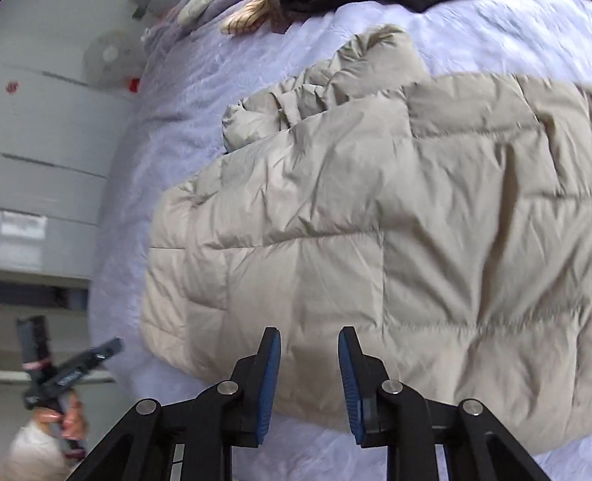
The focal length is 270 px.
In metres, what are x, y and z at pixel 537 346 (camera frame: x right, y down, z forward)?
(0.137, 0.057, 0.100)

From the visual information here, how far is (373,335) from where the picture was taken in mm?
164

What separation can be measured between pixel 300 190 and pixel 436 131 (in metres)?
0.115

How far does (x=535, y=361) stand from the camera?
0.098 m

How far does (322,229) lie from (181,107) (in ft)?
2.186

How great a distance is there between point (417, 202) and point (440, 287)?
0.174 ft

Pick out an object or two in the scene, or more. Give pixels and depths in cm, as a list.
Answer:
- jacket [426, 248]: 15.0 cm

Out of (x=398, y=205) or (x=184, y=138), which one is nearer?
(x=398, y=205)

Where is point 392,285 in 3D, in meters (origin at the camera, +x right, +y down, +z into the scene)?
(0.060, 0.028, 0.162)

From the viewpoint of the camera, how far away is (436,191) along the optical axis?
15.0 centimetres

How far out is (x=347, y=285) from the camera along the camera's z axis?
18.2cm

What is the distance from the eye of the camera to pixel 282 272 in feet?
0.721

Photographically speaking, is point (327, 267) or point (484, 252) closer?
point (484, 252)

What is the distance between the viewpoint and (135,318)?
1.970 ft

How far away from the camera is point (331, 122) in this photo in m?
0.210

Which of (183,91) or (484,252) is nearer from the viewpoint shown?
(484,252)

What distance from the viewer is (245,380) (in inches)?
2.92

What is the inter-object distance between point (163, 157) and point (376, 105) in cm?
63.2
